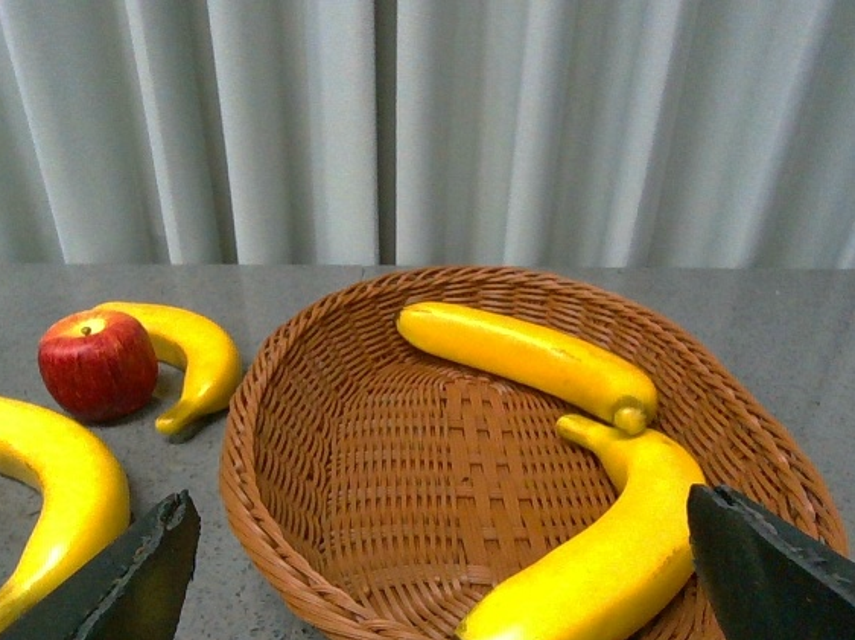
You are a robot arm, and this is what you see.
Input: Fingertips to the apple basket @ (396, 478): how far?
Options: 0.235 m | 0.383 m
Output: 0.235 m
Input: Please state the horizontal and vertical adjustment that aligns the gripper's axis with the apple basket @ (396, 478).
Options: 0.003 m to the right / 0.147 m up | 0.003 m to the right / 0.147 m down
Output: 0.003 m to the right / 0.147 m down
